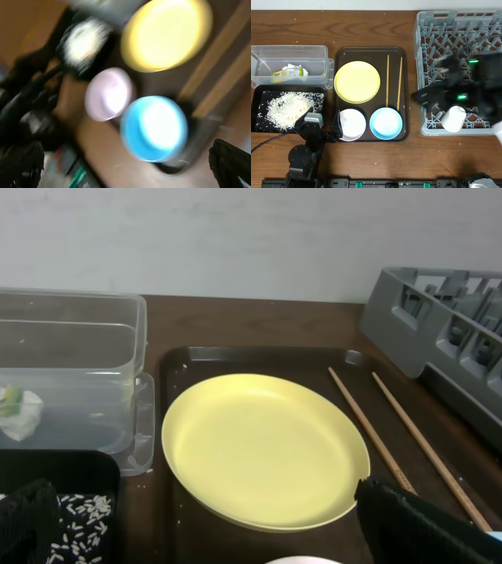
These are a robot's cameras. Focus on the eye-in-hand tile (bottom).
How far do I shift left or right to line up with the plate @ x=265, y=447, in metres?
0.057 m right
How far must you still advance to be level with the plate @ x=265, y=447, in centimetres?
18.7 cm
